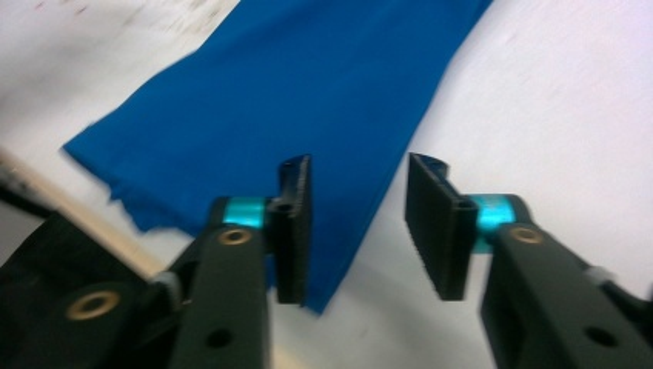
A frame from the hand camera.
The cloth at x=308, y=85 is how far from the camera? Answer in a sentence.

The camera is 179 mm from the cloth at x=308, y=85.

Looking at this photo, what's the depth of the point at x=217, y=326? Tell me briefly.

Depth: 49 mm.

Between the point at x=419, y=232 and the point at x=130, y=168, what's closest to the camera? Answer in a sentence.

It looks like the point at x=419, y=232 is nearer.

